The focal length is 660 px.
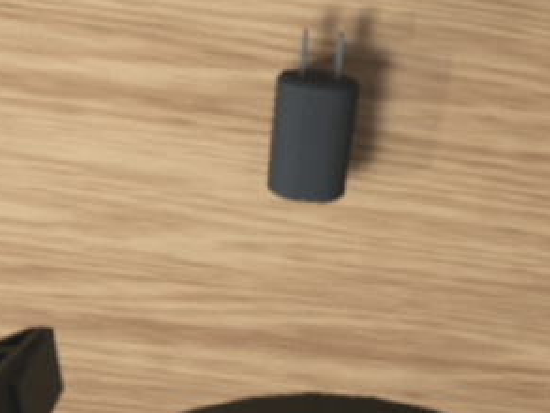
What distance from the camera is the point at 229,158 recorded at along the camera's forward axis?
0.267 metres

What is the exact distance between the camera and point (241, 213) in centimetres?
27.7

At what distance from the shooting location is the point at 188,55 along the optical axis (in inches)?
9.87

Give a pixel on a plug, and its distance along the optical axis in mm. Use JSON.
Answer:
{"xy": [312, 132], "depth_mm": 237}

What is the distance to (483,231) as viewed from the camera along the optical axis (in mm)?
278

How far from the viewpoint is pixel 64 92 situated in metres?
0.258

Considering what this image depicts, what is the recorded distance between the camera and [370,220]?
0.909 ft

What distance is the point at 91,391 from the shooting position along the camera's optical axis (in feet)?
1.038

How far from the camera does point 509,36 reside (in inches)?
9.61

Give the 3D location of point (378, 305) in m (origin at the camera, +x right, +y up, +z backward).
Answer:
(0.046, -0.044, -0.294)
